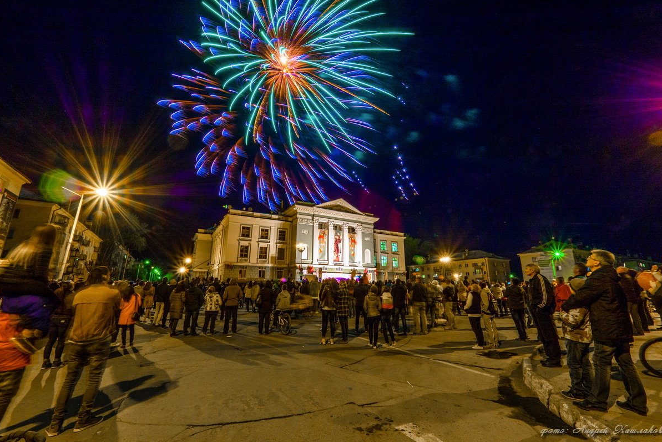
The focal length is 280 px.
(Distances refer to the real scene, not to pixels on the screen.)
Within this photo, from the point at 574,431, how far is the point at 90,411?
5.66m

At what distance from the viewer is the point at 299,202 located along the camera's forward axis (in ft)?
149

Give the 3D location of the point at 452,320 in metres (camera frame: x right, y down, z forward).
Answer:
(4.86, 4.00, 11.28)

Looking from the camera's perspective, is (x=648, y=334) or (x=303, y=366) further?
(x=648, y=334)

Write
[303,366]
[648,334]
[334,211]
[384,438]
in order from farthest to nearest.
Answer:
[334,211] → [648,334] → [303,366] → [384,438]

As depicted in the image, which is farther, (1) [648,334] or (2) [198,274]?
(2) [198,274]

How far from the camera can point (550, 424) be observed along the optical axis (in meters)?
3.37

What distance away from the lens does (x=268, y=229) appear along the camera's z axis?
44791 mm

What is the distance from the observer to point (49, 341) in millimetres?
5821

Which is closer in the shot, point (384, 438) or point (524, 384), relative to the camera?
point (384, 438)

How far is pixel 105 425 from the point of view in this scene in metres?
3.32

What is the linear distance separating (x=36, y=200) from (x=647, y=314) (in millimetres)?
51078

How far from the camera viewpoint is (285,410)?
3.64 metres

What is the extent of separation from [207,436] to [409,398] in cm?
269

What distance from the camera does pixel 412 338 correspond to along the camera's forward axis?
29.5 ft

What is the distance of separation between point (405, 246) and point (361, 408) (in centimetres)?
7683

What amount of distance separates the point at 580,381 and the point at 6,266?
6.84 meters

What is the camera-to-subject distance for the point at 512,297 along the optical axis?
831 centimetres

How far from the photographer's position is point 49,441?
303cm

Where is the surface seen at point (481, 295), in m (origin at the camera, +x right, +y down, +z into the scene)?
(4.38, 2.17, 8.21)

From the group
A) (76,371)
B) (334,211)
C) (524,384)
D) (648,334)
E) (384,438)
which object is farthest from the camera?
(334,211)

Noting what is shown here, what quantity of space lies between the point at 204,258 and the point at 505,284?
2077 inches

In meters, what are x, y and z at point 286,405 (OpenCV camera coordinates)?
(-0.60, 2.48, 3.79)
